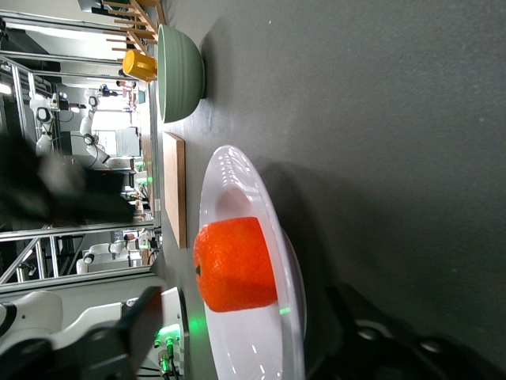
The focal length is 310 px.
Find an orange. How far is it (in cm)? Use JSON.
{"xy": [235, 264], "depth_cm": 17.2}
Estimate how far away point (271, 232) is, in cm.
13.8
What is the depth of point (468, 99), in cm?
9.5
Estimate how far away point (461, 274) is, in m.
0.10
